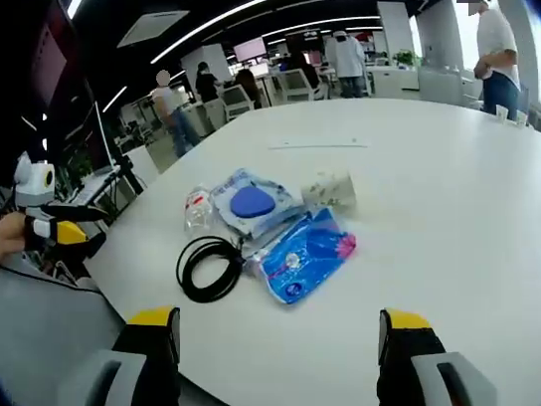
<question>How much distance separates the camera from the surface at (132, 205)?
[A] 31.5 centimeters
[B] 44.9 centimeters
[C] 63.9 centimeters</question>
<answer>[C] 63.9 centimeters</answer>
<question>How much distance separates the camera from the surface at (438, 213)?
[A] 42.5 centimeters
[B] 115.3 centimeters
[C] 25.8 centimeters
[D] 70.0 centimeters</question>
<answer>[C] 25.8 centimeters</answer>
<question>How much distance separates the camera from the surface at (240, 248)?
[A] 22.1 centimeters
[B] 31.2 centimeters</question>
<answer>[B] 31.2 centimeters</answer>
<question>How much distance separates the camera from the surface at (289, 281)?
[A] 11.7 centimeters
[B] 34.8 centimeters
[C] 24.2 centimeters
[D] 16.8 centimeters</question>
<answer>[C] 24.2 centimeters</answer>
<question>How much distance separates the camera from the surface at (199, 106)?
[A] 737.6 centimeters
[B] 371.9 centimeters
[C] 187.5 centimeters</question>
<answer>[B] 371.9 centimeters</answer>
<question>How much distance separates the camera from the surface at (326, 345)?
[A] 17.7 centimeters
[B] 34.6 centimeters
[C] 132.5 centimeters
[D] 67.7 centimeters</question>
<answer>[A] 17.7 centimeters</answer>
